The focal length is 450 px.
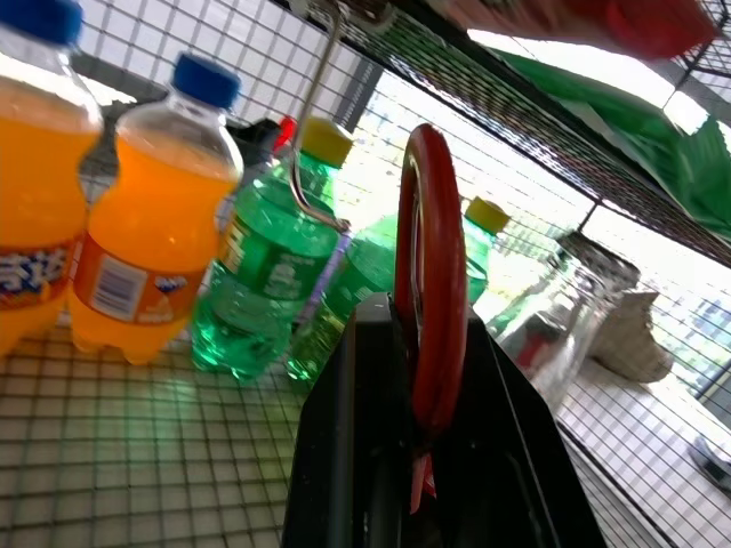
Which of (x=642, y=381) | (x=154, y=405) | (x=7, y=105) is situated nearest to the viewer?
(x=7, y=105)

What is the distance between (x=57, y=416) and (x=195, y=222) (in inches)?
4.21

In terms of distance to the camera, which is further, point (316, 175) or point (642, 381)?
point (642, 381)

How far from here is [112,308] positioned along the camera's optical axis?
0.213 metres

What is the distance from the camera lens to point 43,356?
0.226m

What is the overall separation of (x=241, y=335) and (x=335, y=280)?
0.065 meters

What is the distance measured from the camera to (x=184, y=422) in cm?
23.2

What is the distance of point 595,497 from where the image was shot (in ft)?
1.234

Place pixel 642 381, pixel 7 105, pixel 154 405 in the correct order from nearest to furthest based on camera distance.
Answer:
pixel 7 105 < pixel 154 405 < pixel 642 381

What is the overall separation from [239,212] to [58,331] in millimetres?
121

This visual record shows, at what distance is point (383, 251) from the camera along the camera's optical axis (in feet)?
0.886

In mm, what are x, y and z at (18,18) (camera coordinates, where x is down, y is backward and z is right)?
(-90, -158, -123)

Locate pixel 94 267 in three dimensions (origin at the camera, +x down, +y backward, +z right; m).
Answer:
(-0.003, -0.207, -0.126)

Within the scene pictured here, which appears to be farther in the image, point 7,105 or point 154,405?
point 154,405

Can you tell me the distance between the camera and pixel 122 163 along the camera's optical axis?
199 mm

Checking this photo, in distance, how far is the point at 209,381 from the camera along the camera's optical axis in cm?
26.5

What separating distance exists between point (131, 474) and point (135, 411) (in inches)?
1.44

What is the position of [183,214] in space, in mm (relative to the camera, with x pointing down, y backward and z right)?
(-28, -209, -85)

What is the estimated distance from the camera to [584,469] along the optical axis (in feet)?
1.336

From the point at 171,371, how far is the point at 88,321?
6.0cm

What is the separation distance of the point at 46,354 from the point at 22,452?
0.205ft

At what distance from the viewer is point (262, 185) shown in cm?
24.2
